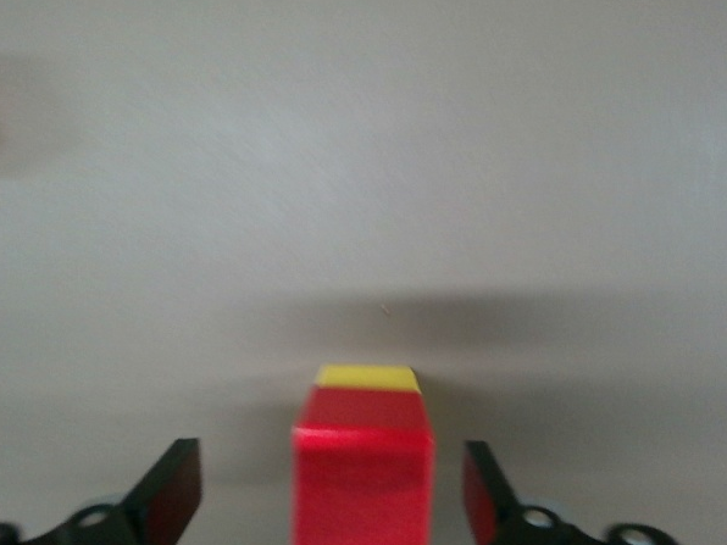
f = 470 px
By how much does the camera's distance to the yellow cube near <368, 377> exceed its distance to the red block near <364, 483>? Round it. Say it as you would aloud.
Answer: Seven centimetres
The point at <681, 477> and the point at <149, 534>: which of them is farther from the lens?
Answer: The point at <681, 477>
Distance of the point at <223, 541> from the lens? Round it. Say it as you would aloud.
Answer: Twenty-six centimetres
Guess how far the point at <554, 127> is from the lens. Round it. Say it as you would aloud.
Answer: Twenty-three centimetres
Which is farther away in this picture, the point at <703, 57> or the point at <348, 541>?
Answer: The point at <703, 57>
